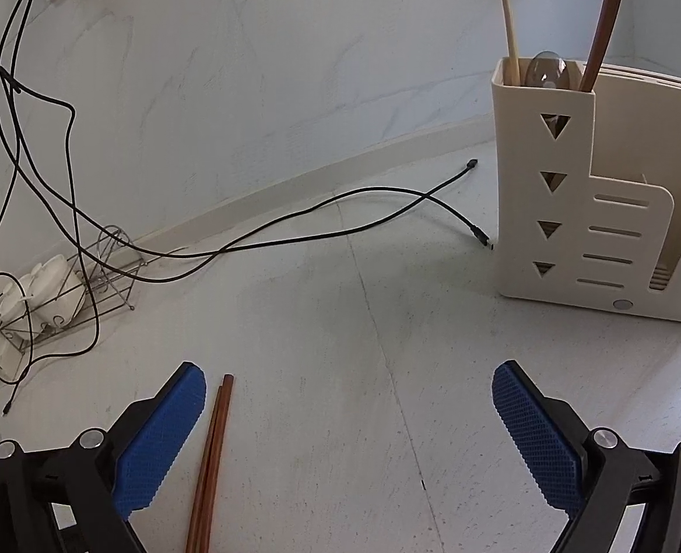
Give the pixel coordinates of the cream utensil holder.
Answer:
[607,225]

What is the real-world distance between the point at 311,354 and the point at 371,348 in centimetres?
5.0

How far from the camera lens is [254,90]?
0.367 metres

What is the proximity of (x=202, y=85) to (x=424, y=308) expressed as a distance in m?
0.341

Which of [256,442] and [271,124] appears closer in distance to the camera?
[256,442]

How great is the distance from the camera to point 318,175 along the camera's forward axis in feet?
1.466

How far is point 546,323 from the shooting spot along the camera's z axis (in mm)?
239

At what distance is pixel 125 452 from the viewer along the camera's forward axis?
0.064 meters

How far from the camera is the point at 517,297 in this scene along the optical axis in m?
0.257

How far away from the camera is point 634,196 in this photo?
151 mm

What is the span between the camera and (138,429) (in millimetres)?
73

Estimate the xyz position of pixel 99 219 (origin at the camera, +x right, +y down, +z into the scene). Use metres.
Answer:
(-0.351, -0.079, 0.431)

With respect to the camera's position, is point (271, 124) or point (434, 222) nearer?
point (434, 222)

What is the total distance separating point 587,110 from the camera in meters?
0.136

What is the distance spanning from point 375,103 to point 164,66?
260mm

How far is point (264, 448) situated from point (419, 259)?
212 millimetres

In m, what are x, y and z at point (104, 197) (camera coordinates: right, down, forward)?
(-0.329, -0.107, 0.411)

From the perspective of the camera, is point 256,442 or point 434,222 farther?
point 434,222
